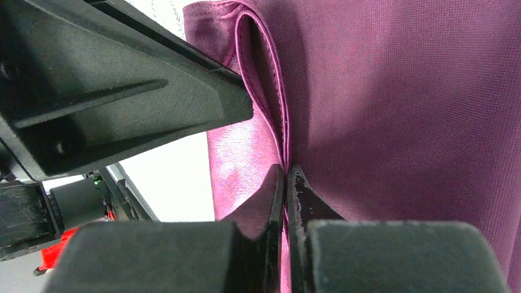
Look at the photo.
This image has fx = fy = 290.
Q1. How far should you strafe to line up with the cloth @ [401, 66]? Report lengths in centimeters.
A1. 3.9 to the right

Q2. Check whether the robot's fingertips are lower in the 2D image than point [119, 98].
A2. yes

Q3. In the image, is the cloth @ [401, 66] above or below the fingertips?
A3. above

